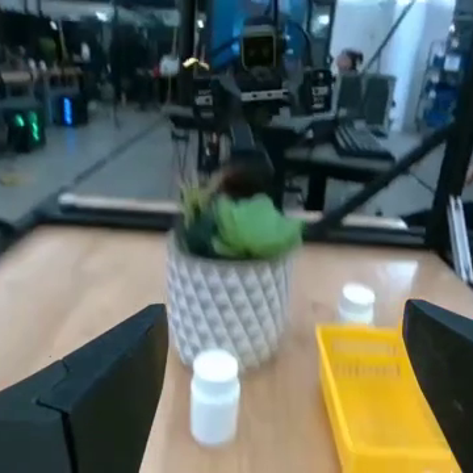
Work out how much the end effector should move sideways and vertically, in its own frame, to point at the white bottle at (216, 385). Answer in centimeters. The gripper should go 3.3 centimeters left and 16.4 centimeters down.
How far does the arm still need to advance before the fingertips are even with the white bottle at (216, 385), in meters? Looks like 0.176 meters.
